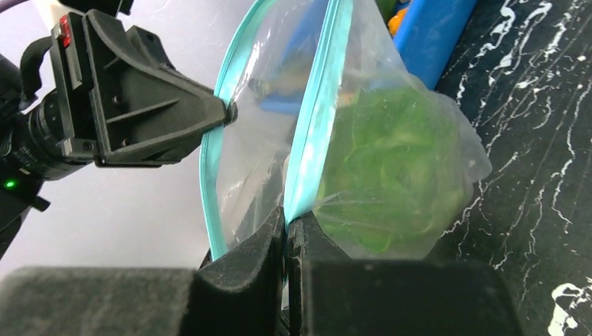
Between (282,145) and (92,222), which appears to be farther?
(92,222)

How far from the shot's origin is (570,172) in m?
0.305

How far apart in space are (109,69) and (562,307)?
0.392 m

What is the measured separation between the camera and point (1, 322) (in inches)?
1.26

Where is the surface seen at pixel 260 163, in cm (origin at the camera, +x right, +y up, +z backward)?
(-2.1, 0.2, -20.0)

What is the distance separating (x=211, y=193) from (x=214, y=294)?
0.164 metres

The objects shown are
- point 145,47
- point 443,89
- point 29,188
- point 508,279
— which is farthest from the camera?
point 443,89

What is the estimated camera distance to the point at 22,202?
0.865 feet

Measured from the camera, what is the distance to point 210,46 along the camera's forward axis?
0.673 metres

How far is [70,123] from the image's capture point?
208 mm

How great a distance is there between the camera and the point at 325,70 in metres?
0.133

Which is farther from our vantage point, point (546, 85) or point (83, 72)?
point (546, 85)

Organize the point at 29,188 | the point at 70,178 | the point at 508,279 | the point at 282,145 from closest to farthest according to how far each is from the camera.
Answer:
the point at 282,145 < the point at 29,188 < the point at 508,279 < the point at 70,178

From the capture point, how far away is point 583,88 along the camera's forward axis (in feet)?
1.077

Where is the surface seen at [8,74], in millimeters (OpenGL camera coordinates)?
(-203, 65, -240)

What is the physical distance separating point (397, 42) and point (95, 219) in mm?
613

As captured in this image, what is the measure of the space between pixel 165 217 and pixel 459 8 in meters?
0.648

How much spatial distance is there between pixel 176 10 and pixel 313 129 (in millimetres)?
617

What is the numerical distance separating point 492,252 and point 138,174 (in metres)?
0.612

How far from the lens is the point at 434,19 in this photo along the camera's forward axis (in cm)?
42.6

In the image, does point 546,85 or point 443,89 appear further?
point 443,89

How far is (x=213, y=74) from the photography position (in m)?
0.687

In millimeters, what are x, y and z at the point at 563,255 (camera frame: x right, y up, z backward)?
(237, -77, -282)
